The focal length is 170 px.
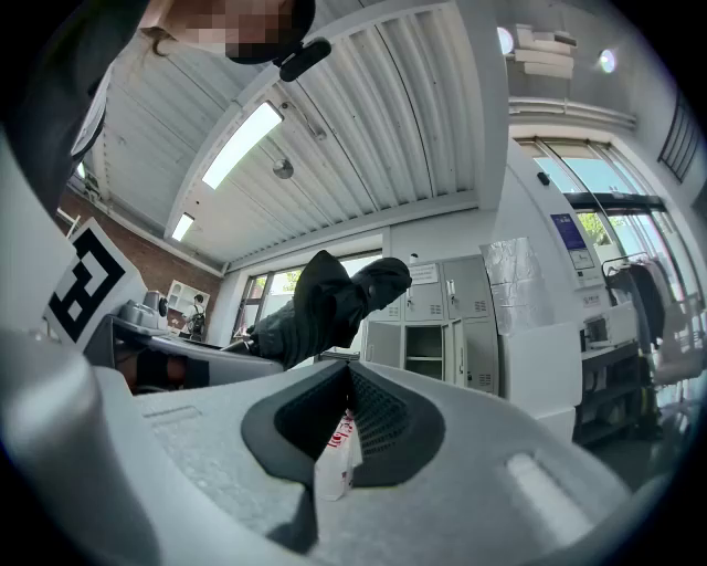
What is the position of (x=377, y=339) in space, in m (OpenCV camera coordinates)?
(0.148, 0.375, 1.002)

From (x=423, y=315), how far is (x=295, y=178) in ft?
6.382

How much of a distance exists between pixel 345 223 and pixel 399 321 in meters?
1.661

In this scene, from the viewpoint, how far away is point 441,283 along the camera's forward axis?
108.3 cm

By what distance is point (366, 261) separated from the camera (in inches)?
95.47

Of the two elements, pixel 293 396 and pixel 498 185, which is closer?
pixel 293 396

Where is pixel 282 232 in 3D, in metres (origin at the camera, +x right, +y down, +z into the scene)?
(-1.219, -0.806, 2.680)

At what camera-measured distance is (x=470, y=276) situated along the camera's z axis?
3.283 feet

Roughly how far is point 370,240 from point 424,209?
79.3 centimetres

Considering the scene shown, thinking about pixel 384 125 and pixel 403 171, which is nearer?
pixel 384 125

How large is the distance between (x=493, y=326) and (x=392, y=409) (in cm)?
114.0

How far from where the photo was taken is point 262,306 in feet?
10.312

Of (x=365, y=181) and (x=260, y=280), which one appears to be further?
(x=260, y=280)

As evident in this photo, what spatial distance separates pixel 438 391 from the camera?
64 mm

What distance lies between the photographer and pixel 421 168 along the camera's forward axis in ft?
4.908

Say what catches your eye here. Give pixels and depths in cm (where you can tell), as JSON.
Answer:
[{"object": "umbrella", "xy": [333, 304]}, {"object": "lockers", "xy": [442, 322], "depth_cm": 98.3}]

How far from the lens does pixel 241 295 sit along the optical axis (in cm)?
359.3

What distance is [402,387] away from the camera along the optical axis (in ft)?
0.230
